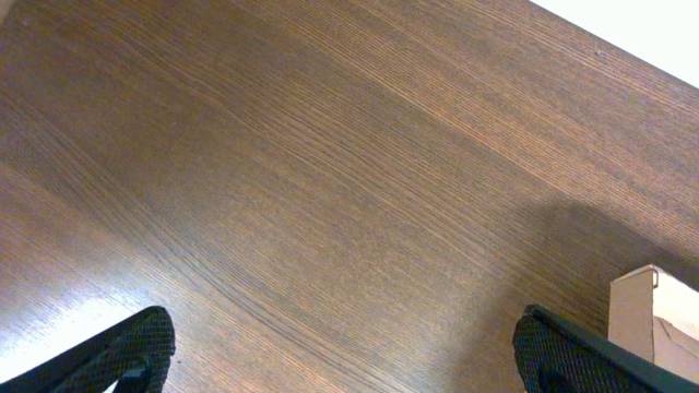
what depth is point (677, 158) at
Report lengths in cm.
33.9 centimetres or so.
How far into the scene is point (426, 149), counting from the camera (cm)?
Roughly 35.6 centimetres.
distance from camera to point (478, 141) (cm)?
It's 35.3 centimetres away.
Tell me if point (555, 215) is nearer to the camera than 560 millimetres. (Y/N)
Y
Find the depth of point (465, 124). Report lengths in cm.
It's 35.4 centimetres away.
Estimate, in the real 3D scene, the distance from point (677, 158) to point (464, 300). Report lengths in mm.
It's about 247 millimetres.
